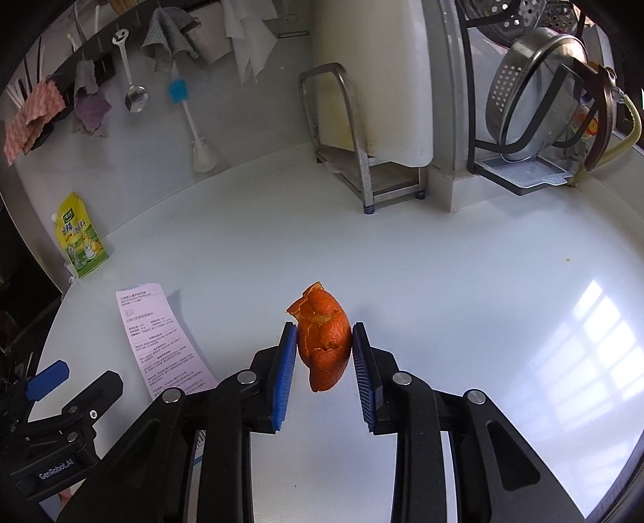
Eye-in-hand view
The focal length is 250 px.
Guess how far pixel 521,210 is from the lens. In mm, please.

Depth: 225 mm.

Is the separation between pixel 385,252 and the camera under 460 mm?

yes

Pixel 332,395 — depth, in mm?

Somewhere near 142 mm.

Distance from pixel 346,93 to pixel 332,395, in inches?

About 9.4 in, straight-line.

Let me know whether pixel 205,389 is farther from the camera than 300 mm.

no

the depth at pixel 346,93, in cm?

Looks like 17.7 cm.

